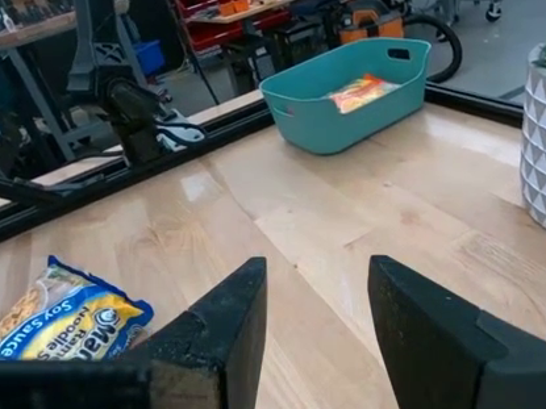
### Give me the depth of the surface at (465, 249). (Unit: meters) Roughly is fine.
0.33m

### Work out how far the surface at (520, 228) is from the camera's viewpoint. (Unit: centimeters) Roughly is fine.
33cm

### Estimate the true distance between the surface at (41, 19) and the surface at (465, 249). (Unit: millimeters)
2604mm

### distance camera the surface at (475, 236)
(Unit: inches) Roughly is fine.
13in

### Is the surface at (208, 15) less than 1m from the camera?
no

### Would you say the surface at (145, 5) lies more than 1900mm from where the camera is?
yes

